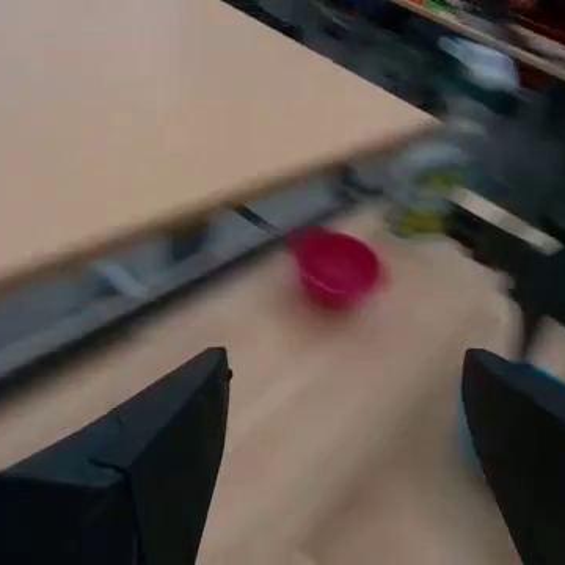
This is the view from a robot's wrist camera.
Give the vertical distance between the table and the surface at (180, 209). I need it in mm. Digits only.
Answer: 21
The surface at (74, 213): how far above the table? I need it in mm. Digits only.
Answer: 20
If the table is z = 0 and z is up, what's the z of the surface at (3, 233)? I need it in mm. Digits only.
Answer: 19
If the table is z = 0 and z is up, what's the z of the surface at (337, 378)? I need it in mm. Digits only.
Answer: 0
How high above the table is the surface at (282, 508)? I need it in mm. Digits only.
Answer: 0
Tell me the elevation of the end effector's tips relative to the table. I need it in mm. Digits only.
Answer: 325
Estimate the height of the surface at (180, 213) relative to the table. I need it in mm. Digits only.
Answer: 19
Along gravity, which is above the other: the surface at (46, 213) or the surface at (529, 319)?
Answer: surface at (529, 319)
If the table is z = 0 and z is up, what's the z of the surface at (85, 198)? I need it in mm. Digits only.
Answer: 18
